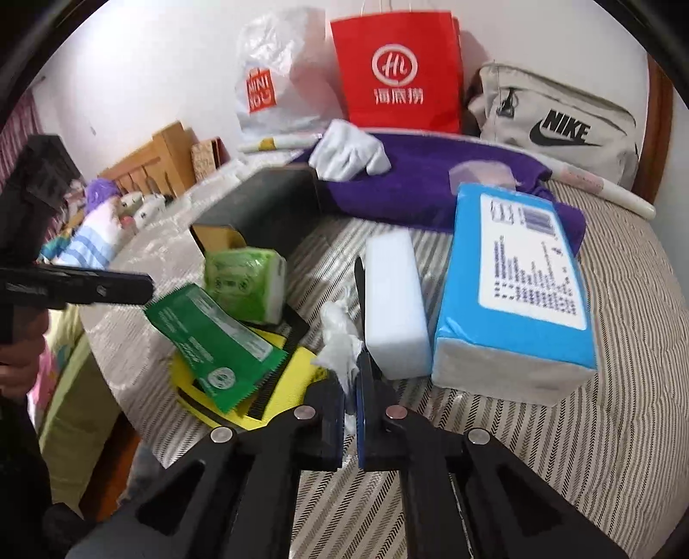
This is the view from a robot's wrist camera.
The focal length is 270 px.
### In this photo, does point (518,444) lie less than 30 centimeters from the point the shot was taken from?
Yes.

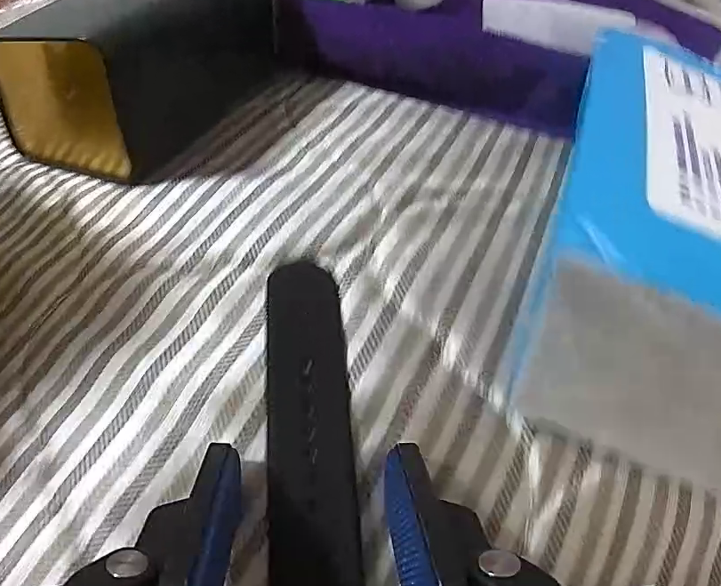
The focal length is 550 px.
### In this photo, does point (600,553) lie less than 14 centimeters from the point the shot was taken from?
Yes.

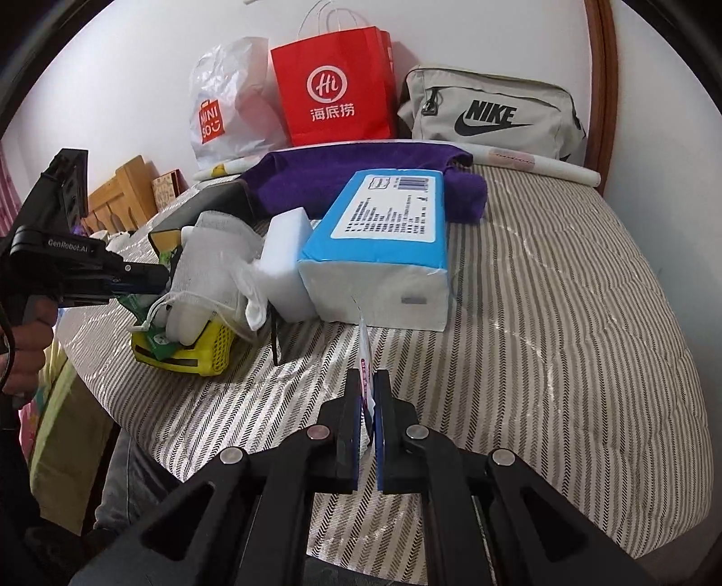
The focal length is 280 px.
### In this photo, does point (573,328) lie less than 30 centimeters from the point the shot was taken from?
Yes.

